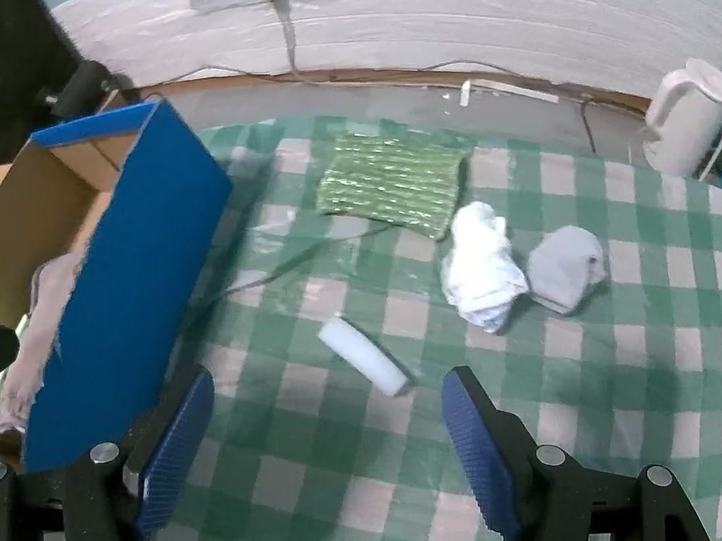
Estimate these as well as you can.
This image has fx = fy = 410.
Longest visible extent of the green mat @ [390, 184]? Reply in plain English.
109 mm or so.
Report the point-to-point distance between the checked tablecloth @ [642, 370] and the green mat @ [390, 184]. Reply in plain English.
248 mm or so.
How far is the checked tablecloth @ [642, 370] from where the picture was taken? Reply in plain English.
It's roughly 231 mm from the lens.
